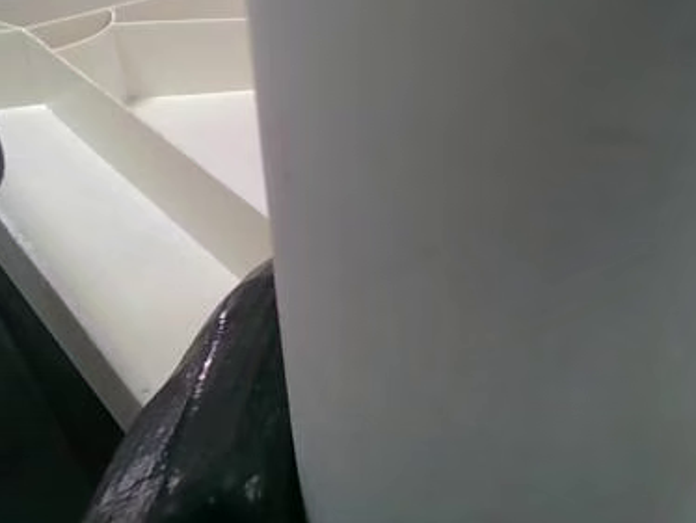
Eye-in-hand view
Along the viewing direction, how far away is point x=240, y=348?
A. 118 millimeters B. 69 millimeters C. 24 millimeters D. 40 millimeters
B. 69 millimeters
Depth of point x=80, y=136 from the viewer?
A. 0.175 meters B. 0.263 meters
B. 0.263 meters
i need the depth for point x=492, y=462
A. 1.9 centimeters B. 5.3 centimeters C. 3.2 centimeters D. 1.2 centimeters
B. 5.3 centimeters
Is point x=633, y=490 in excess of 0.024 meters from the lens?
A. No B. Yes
B. Yes
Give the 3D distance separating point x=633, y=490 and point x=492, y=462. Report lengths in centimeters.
1.1 centimeters
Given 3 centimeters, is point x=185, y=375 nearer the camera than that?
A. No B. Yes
A. No
